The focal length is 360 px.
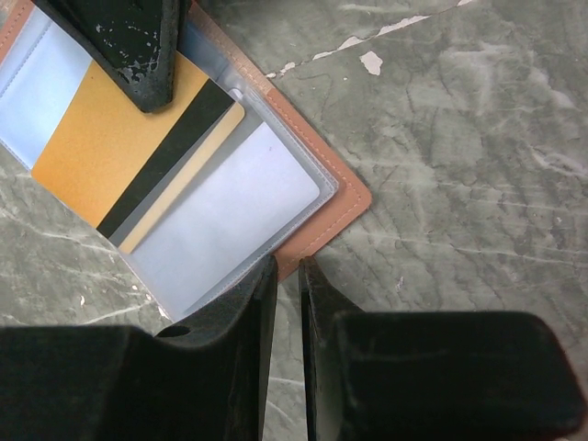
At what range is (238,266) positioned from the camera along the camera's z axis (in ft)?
0.495

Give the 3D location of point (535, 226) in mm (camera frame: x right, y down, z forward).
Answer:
(86, 3, 132)

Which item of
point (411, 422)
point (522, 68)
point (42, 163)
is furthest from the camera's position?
point (42, 163)

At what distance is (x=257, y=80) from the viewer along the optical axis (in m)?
0.140

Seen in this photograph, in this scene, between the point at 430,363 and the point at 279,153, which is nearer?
the point at 430,363

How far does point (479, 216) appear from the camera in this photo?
135 millimetres

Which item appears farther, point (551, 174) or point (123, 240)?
point (123, 240)

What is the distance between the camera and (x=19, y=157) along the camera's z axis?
0.171m

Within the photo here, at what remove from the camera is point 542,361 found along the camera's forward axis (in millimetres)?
33

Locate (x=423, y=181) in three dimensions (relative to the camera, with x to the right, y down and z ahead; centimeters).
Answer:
(4.6, -1.4, 13.6)

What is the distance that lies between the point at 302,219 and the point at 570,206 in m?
0.097

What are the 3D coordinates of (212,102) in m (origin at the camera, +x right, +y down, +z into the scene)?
(-0.034, -0.044, 0.137)

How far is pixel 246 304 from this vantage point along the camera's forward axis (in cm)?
9.5

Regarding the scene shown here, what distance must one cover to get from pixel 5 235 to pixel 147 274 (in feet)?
0.282

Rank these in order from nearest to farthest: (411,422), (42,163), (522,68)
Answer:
(411,422) → (522,68) → (42,163)

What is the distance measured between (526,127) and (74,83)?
0.182 m

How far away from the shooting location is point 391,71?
0.428 ft

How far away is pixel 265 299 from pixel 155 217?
71 millimetres

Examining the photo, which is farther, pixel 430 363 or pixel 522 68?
pixel 522 68

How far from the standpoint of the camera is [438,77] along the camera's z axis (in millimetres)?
128

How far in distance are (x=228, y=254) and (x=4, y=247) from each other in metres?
0.128

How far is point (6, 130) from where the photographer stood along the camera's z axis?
6.66 inches
